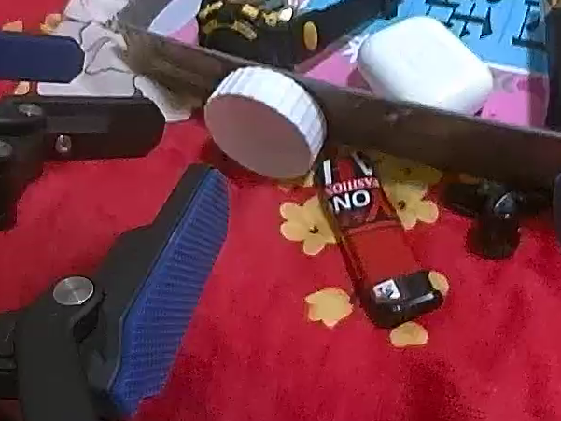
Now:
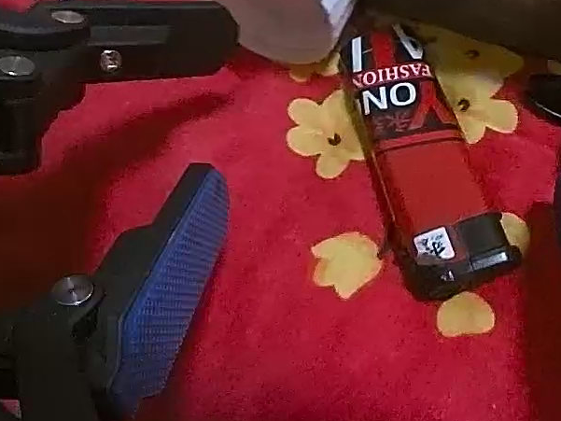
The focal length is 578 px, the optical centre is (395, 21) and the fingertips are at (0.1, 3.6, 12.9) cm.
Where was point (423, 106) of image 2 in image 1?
[374, 206]
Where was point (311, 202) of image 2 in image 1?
[301, 270]
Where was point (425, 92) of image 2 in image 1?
[375, 197]
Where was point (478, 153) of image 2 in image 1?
[412, 235]
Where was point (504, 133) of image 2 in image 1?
[429, 222]
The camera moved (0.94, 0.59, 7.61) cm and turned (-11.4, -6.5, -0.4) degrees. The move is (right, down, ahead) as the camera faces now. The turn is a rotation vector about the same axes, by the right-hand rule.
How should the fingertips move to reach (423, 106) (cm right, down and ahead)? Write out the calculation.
In image 1: (374, 206)
Lens distortion: too large to triangulate
Estimated depth ≈ 14.6 cm
Right of the camera = (x - centre x) * depth / focal length = (423 - 395) * 14.6 / 578 = 0.7 cm
Down from the camera = (y - centre y) * depth / focal length = (106 - 21) * 14.6 / 578 = 2.1 cm
Offset = (right, down, depth) - fingertips = (0.7, 2.1, 14.6) - (0.1, 3.6, 12.9) = (0.6, -1.5, 1.7) cm
Between the fingers? no
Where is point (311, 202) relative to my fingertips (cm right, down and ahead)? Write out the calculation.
In image 1: (301, 270)
Lens distortion: too large to triangulate
Estimated depth ≈ 13.9 cm
Right of the camera ≈ -2.1 cm
Down from the camera ≈ 4.5 cm
Offset = (right, down, depth) - fingertips = (-2.1, 4.5, 13.9) - (0.1, 3.6, 12.9) = (-2.2, 0.9, 1.0) cm
Between the fingers? maybe
